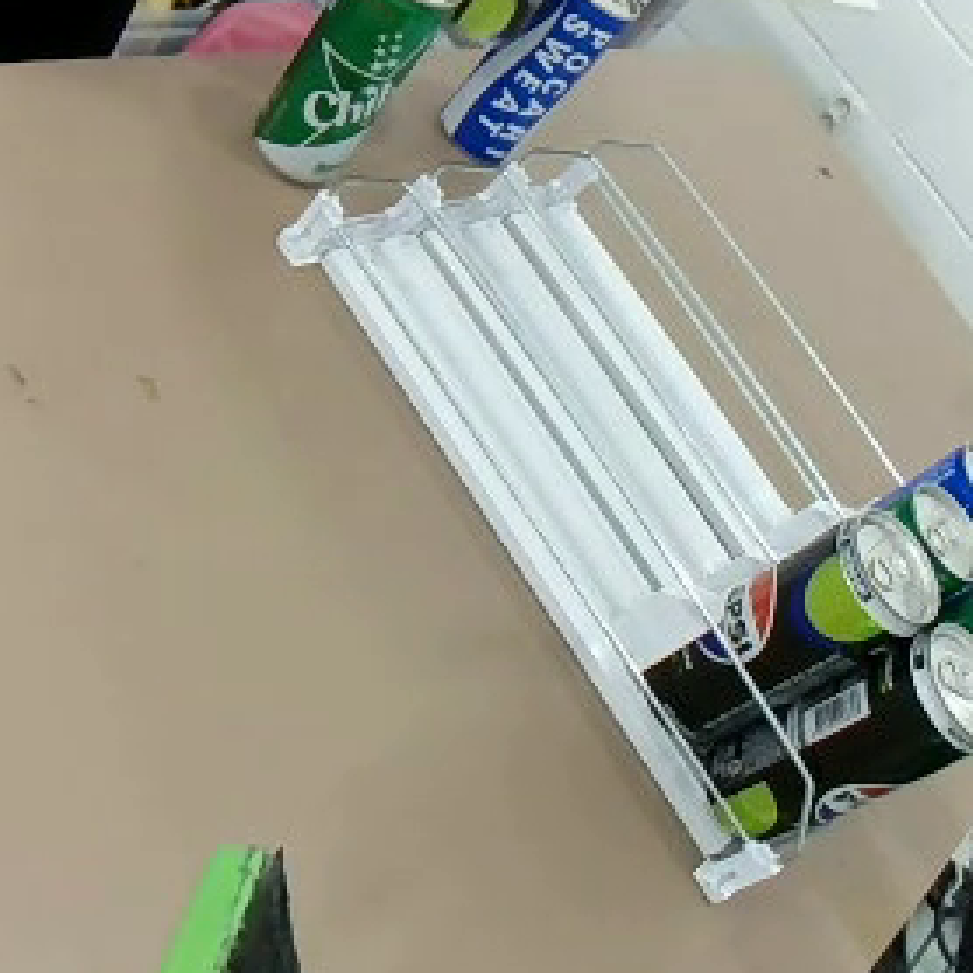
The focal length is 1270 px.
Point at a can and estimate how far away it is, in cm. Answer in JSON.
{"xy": [390, 12], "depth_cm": 54.9}
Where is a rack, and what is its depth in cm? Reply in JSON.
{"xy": [600, 390], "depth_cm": 67.6}
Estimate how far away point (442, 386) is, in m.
0.61
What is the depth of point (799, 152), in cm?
104.7
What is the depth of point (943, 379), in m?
0.98
